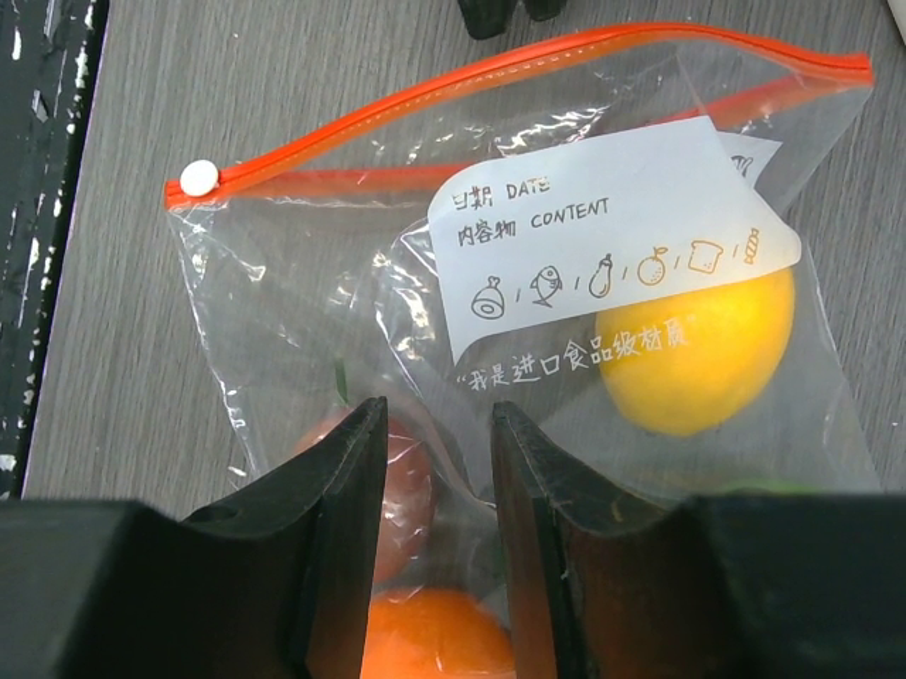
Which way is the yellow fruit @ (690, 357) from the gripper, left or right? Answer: right
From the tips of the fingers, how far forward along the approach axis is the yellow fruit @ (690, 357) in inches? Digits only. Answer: 1.3
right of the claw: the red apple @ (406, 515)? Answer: no
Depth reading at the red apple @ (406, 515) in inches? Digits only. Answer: 8.4
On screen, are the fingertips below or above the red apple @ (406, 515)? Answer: above
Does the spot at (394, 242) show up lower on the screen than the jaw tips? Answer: no
